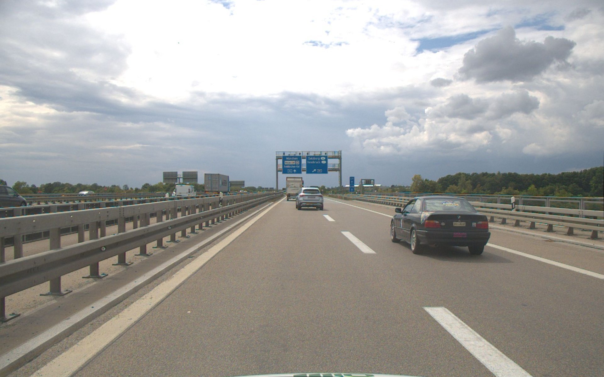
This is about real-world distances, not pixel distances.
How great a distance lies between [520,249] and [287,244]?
6.00 metres

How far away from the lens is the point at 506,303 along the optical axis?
6.78m

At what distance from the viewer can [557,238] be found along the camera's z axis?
627 inches

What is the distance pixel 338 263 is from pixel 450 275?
7.51ft

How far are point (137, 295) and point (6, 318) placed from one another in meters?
1.93

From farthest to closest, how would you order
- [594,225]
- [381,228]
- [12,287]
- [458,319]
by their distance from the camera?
[381,228], [594,225], [458,319], [12,287]

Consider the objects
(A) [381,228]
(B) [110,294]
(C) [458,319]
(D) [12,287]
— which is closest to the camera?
(D) [12,287]

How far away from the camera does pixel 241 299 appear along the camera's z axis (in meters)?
6.95

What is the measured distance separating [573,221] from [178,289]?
13.4 metres

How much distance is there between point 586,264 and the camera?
10.4 metres

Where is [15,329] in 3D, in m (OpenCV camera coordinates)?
(-2.94, 1.38, 5.13)

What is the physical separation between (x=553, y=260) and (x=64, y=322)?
9.65m

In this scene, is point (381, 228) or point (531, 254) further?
point (381, 228)

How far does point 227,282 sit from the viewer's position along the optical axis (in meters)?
8.08

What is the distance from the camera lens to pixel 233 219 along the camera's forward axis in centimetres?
2243

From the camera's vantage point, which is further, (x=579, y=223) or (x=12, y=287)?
(x=579, y=223)

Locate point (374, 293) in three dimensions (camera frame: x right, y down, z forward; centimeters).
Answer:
(98, 149, 735)

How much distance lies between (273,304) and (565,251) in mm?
9099

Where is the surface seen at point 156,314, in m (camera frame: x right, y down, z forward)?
(-1.81, 1.48, 6.12)

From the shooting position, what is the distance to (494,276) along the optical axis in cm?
889

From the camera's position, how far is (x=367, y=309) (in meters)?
6.34

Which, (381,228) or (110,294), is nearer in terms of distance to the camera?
(110,294)

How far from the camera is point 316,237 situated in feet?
51.7
